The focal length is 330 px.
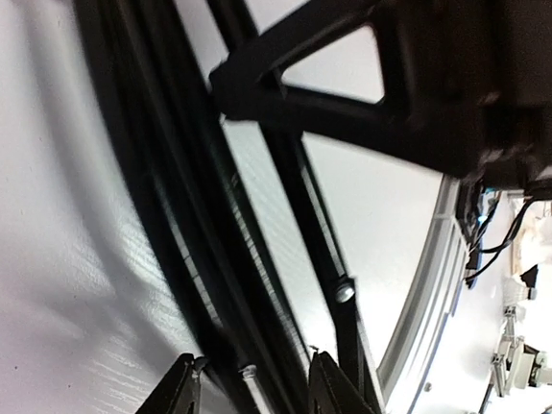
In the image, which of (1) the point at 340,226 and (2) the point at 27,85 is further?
(1) the point at 340,226

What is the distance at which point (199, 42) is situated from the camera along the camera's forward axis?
146 millimetres

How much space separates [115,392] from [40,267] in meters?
0.063

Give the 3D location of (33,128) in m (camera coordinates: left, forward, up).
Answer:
(0.092, 0.098, 0.030)

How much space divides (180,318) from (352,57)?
0.214 metres

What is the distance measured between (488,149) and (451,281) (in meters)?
0.310

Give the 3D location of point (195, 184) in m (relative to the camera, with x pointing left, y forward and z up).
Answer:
(0.027, 0.109, 0.007)

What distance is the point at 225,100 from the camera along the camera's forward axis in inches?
3.92

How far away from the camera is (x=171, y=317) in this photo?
0.443 ft

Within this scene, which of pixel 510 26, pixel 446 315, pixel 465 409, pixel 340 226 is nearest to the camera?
pixel 510 26

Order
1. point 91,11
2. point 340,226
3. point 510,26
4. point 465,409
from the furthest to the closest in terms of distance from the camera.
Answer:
1. point 465,409
2. point 340,226
3. point 91,11
4. point 510,26

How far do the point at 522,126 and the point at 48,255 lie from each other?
15.9 cm

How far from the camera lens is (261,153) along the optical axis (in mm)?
170

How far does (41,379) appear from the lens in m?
0.095

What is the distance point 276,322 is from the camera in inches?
4.34

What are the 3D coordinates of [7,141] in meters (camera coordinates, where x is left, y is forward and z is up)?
(0.100, 0.091, 0.024)

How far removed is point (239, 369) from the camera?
11.2 centimetres

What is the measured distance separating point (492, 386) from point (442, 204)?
26.60 inches

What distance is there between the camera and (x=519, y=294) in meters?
0.584

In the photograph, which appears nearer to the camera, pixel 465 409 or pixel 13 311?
pixel 13 311

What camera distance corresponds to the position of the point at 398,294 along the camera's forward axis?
0.869 feet

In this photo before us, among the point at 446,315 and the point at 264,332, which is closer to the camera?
the point at 264,332

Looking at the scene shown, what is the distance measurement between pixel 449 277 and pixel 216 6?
343mm
